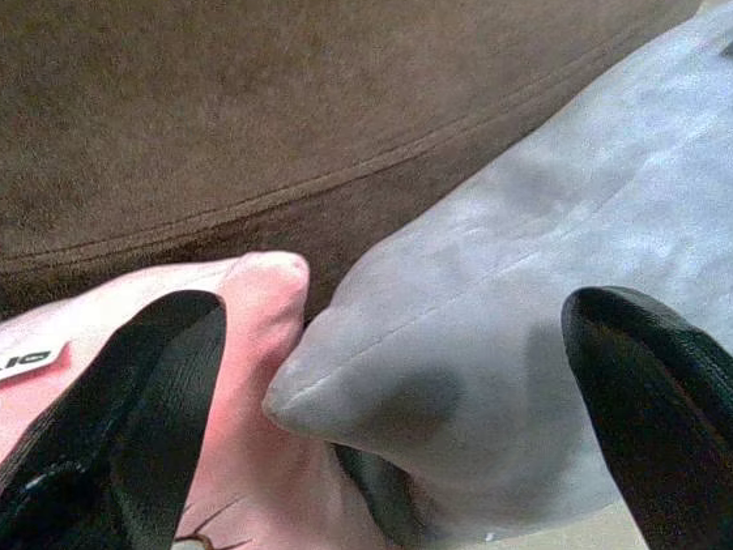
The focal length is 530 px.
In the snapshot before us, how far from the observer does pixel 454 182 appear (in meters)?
0.211

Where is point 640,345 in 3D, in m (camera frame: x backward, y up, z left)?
(-0.081, -0.011, -0.041)

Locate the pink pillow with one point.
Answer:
(248,382)

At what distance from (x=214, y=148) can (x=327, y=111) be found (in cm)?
4.1

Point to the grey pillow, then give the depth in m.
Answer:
(561, 277), 0.144 m

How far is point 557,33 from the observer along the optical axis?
20.8 centimetres

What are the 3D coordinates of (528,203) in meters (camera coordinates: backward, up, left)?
(-0.170, 0.023, -0.051)

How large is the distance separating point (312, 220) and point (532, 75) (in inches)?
4.03

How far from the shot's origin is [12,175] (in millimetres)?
178

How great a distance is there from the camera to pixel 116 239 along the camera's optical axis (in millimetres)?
185

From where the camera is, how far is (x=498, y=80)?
20.4 centimetres

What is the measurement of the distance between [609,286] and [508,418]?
0.058 meters

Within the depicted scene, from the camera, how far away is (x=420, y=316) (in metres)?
0.145

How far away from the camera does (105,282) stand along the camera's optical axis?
192 millimetres

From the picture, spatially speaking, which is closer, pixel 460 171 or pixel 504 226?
pixel 504 226

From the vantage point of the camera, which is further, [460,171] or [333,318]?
[460,171]

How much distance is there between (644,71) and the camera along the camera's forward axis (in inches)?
7.54

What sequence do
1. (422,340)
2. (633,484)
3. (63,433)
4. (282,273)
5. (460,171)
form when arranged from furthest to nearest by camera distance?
(460,171)
(282,273)
(422,340)
(633,484)
(63,433)

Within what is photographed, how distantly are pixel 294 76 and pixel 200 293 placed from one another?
11.1cm
